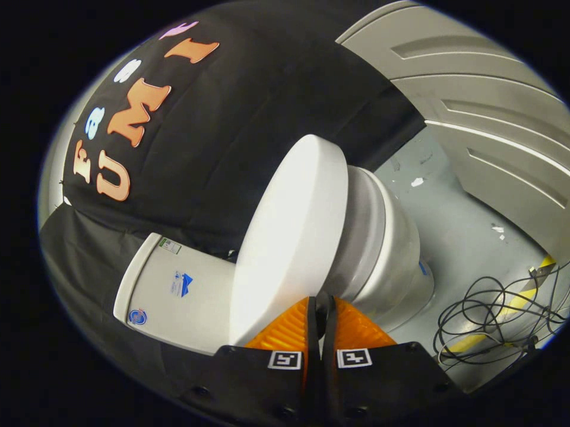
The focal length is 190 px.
Prompt: How distant is the floor located at column 457, row 237 from the tank located at column 178, row 290? Tell me briefly.
Response: About 76.5 cm, straight-line.

Prompt: The tank located at column 178, row 290 vs the floor located at column 457, row 237, which is nearer the lens? Tell me briefly.
Response: the floor

Prompt: i need the depth for point column 270, row 109
Answer in a sentence.
Response: Its depth is about 77.5 cm.

Prompt: Give me the depth of point column 366, row 84. Tell me briefly.
Response: Approximately 67.7 cm.

Prompt: is the camera less than 200 cm away from point column 173, row 236
Response: yes

